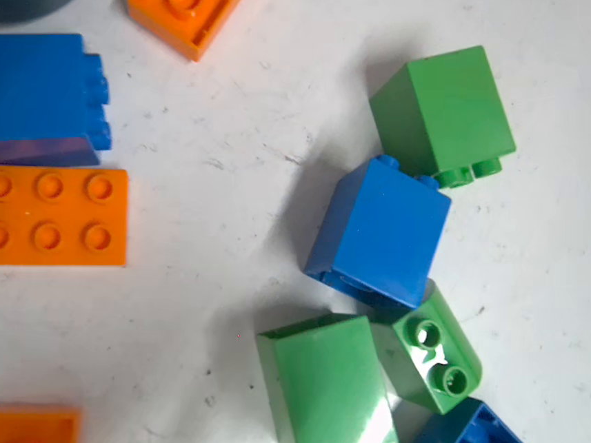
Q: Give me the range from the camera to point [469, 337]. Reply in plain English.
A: Around 19.3 cm.
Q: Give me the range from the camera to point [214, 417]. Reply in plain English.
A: Around 16.3 cm.
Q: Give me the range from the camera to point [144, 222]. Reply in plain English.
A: Around 16.6 cm.
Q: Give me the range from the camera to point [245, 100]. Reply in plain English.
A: Around 18.4 cm.
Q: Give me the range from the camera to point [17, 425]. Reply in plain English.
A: Around 13.7 cm.
